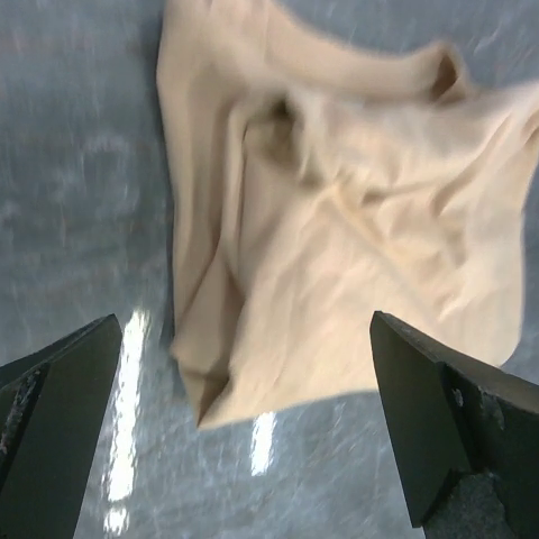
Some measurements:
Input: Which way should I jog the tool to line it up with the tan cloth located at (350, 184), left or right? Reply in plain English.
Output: Easy: right.
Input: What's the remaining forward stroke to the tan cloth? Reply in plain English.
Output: Around 86 mm forward.
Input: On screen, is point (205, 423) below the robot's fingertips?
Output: Yes.
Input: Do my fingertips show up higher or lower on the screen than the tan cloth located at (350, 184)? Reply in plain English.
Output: The fingertips are lower in the image.
